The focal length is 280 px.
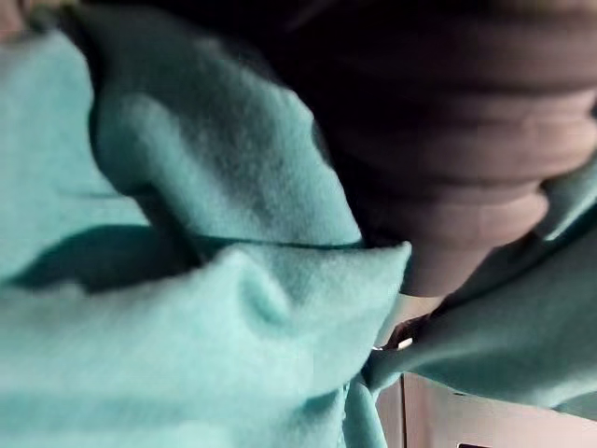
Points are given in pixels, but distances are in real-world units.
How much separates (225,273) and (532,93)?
0.067 meters

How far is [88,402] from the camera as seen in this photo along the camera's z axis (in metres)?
0.049

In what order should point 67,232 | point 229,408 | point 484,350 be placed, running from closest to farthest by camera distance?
point 67,232 < point 229,408 < point 484,350

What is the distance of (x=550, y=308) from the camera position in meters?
0.091

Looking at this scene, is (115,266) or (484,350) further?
(484,350)

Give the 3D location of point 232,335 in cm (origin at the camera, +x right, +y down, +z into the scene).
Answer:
(-1.6, 2.3, 6.4)

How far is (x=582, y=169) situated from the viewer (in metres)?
0.070

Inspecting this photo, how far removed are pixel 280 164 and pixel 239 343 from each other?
0.041 metres

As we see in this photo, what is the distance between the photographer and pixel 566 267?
0.290 feet

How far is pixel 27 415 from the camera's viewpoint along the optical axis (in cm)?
4.3

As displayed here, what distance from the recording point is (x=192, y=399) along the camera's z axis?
0.062 metres

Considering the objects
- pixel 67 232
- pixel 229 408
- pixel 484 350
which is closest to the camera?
pixel 67 232

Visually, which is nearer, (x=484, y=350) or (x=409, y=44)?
(x=409, y=44)

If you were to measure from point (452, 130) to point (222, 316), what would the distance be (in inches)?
2.52

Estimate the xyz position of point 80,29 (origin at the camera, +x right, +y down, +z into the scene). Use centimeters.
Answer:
(-4.6, -4.2, 5.7)

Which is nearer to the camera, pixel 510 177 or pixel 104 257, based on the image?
pixel 104 257

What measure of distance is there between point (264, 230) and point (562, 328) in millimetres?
101

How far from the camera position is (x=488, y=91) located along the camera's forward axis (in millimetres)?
52

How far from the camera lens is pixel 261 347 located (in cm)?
6.7

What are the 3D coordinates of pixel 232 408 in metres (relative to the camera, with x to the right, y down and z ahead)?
(-0.017, 0.042, 0.068)

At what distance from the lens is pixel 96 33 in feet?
0.188

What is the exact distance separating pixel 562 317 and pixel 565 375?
21 millimetres
